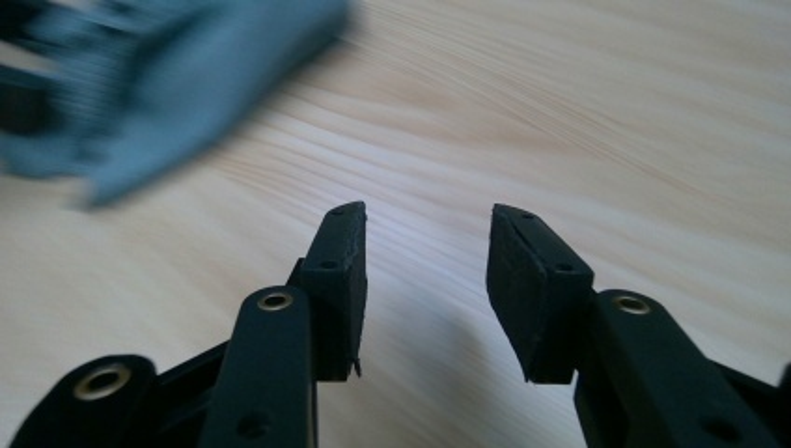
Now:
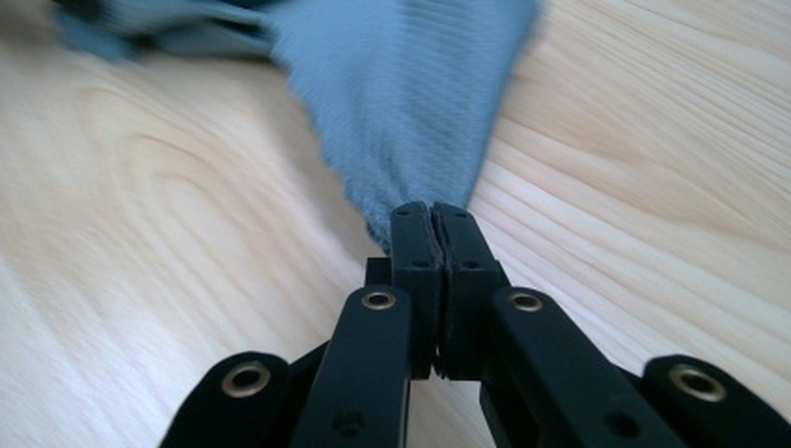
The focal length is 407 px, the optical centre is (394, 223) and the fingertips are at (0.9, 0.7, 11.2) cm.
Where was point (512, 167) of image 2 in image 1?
[326, 125]
